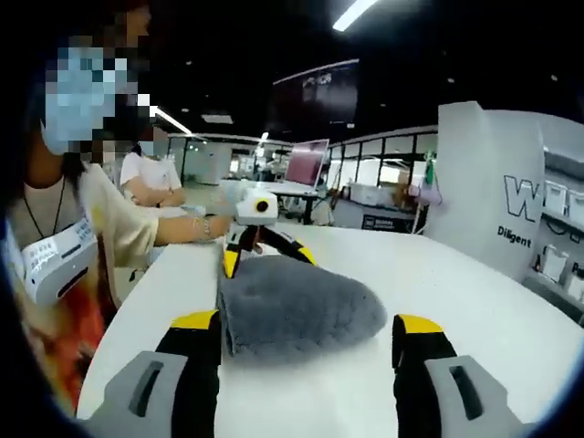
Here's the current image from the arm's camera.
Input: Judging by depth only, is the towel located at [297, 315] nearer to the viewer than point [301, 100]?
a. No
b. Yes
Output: b.
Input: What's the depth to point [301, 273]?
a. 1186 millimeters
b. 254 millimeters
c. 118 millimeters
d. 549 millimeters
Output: b.
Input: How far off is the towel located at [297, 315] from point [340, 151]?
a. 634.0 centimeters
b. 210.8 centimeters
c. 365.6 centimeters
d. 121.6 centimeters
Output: a.
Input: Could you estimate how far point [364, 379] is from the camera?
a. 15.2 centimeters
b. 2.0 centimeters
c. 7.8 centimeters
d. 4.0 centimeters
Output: a.
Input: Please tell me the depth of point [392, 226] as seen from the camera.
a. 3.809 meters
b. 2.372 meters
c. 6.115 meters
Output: b.
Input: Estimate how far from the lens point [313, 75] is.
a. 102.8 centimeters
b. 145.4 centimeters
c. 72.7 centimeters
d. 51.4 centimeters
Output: c.
